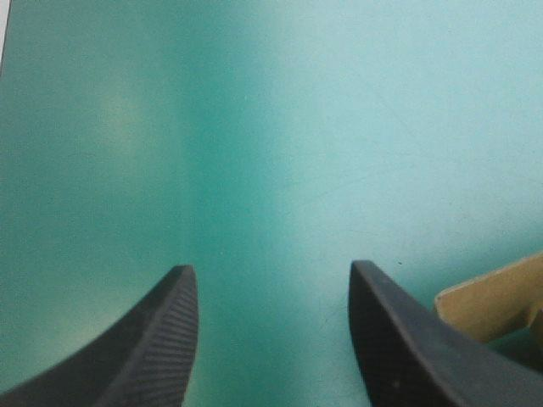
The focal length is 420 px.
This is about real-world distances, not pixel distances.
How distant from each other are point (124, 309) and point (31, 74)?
10.93 inches

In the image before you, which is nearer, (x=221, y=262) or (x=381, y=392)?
(x=381, y=392)

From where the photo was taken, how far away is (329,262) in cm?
38.3

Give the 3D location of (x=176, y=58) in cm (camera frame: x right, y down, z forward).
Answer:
(-10.0, -13.4, 45.6)

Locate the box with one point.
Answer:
[492,297]

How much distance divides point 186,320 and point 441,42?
0.43 metres

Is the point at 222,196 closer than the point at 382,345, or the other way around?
the point at 382,345

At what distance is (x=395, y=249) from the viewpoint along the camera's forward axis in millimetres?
383

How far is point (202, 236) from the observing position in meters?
0.40

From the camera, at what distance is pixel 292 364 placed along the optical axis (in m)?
0.36

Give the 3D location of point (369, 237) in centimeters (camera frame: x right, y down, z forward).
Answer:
(9.3, 5.1, 38.7)

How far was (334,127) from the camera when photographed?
42.1 centimetres

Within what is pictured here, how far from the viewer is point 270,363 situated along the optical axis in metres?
0.36

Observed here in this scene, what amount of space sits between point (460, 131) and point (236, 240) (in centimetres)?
24.2

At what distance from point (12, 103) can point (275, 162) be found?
29.0 centimetres

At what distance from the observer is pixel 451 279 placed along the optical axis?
1.221 feet

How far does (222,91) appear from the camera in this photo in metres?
0.44
